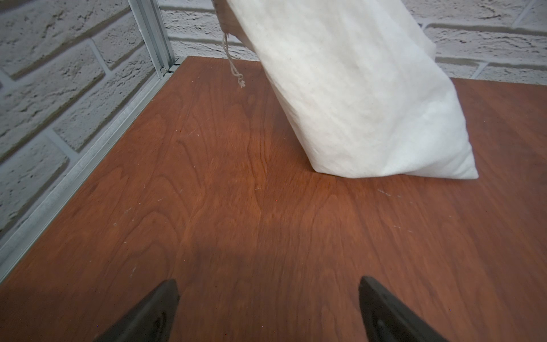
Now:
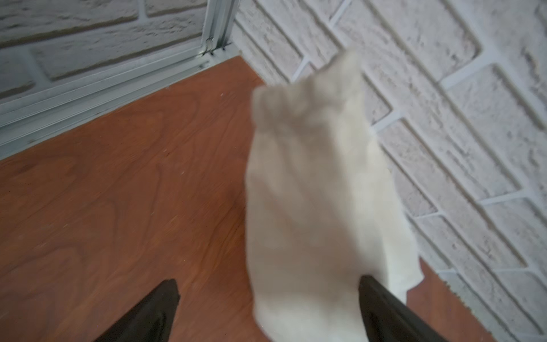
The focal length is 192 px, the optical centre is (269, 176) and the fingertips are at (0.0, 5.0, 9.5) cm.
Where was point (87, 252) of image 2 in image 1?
[165, 209]
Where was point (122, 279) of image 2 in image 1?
[201, 211]
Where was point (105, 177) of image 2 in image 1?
[147, 165]
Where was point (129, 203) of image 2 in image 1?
[174, 170]
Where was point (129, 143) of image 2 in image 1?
[149, 140]
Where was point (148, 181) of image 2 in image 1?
[177, 151]
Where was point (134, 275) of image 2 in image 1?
[208, 205]
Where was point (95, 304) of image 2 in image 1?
[192, 233]
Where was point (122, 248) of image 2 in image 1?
[188, 195]
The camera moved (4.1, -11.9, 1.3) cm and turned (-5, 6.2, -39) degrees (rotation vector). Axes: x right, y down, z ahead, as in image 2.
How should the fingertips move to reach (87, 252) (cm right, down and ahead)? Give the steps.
In image 1: (165, 209)
Lens distortion: small
Corrected for the turn = (165, 209) rotated by (5, -6.2, 39) degrees = (145, 110)
Shift in y = 110 − 252 = -142 px
Pixels from centre = 110 − 176 = -66 px
Depth = (focal length × move down − pixels from centre × move ahead) / shift = (192 × (-11.9) − (-66) × 1.3) / (-142) = (-2284.8 − (-85.8)) / (-142) = -2199 / (-142) = 15.5 cm
Right of the camera ≈ -14.8 cm
Down from the camera ≈ 5.8 cm
From the fingertips = (right, down, depth) − fingertips = (-14.8, 5.8, 15.5) − (0.0, 5.0, 9.5) = (-14.8, 0.8, 6.0) cm
Would closing now pinch that exact spot? no
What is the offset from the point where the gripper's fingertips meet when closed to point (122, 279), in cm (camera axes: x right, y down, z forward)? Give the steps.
In image 1: (201, 211)
Lens distortion: small
Corrected for the turn = (201, 211) rotated by (5, -6.2, 39) degrees = (176, 137)
Shift in y = 137 − 279 = -142 px
Pixels from centre = 137 − 176 = -39 px
Depth = (focal length × move down − pixels from centre × move ahead) / shift = (192 × (-11.9) − (-39) × 1.3) / (-142) = (-2284.8 − (-50.7)) / (-142) = -2234.1 / (-142) = 15.7 cm
Right of the camera ≈ -12.0 cm
Down from the camera ≈ 7.9 cm
From the fingertips = (right, down, depth) − fingertips = (-12.0, 7.9, 15.7) − (0.0, 5.0, 9.5) = (-12.0, 2.9, 6.2) cm
Would closing now pinch that exact spot? no
